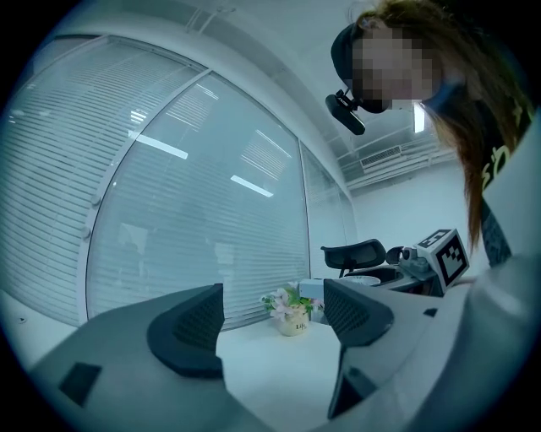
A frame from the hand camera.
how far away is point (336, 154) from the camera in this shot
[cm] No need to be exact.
269 centimetres

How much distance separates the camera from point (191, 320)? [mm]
49 millimetres

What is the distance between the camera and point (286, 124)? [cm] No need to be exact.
119 centimetres

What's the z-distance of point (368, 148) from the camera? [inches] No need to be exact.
91 inches

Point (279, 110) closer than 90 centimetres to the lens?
no

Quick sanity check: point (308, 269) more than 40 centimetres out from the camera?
yes

